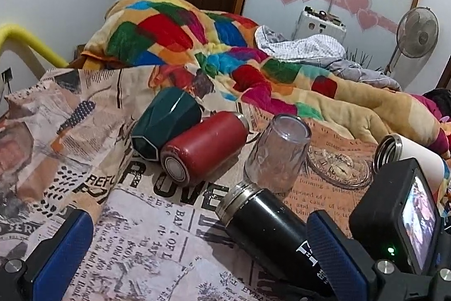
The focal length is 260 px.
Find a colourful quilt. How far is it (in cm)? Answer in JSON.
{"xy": [202, 52], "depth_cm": 79.0}
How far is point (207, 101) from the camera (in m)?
0.545
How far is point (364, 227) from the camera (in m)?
0.108
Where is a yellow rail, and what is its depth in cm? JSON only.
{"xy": [6, 32], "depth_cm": 85.1}
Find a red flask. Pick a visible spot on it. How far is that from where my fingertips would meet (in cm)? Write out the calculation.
Where the fingertips would meet: at (198, 206), depth ≈ 13.1 cm
Red flask: at (197, 152), depth ≈ 28.6 cm
Forward = object depth - fingertip depth = 28.6 - 13.1 = 15.5 cm
Right of the fingertips ≈ -0.1 cm
Down from the fingertips ≈ -2.1 cm
Straight-line distance = √(forward² + right² + down²) = √(15.5² + (-0.1)² + (-2.1)²) = 15.6 cm
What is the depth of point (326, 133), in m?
0.564
